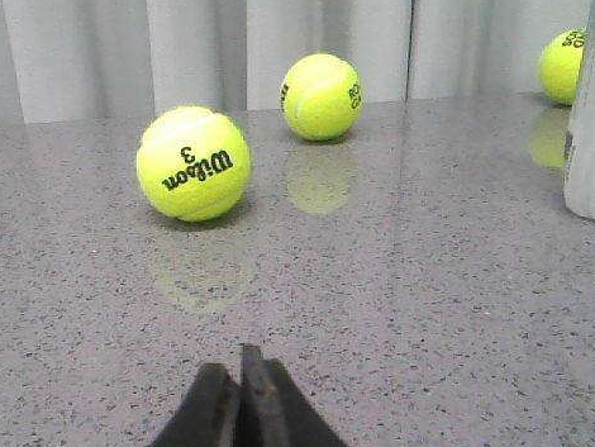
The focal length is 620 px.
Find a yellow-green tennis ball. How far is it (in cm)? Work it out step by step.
Pixel: (193, 160)
Edges: (140, 148), (247, 179)
Size in the image = √((247 − 140)² + (179 − 148)²) = 111 px
True size ≈ 6.9 cm
Depth = focal length × true size / size in the image = 620 × 6.9 / 111 = 38.5 cm
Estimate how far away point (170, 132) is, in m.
0.375
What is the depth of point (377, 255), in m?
0.341
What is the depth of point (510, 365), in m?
0.245
